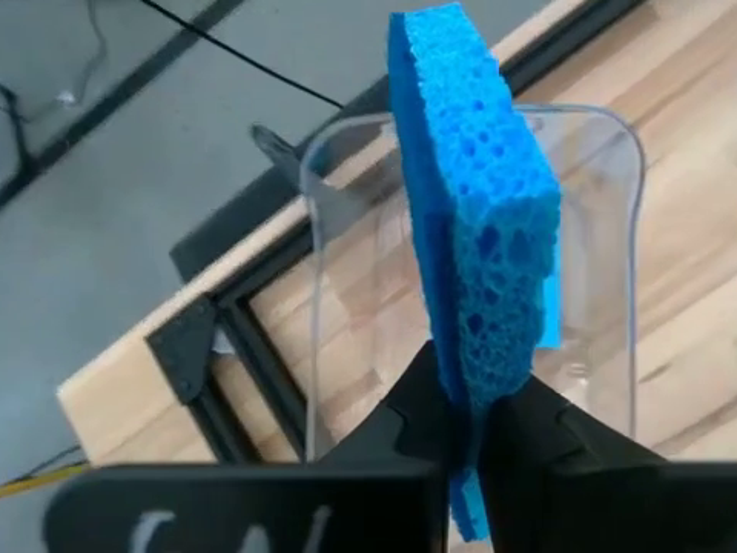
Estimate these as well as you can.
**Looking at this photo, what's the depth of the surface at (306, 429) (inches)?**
about 13.9 inches

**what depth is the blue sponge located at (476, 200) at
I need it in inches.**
about 2.0 inches

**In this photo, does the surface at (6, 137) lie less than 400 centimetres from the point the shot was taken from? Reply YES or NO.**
YES

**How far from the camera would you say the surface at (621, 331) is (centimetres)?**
about 30.6 centimetres

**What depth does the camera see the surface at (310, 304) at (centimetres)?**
about 37.1 centimetres

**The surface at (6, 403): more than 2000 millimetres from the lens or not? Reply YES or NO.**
NO

